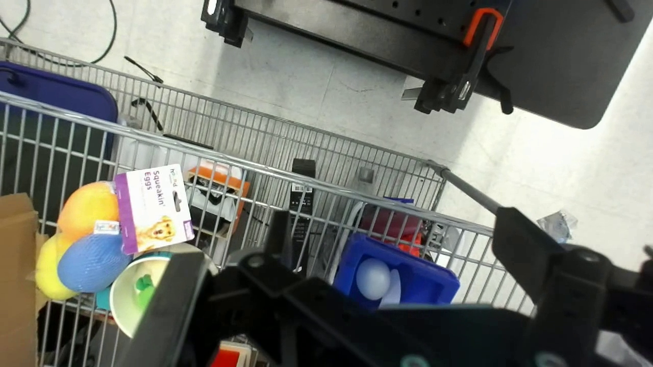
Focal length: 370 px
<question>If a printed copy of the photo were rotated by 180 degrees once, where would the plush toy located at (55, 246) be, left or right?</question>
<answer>right</answer>
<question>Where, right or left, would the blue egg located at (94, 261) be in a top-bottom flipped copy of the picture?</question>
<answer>left</answer>
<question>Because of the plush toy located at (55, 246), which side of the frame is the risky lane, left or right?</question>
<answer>left</answer>
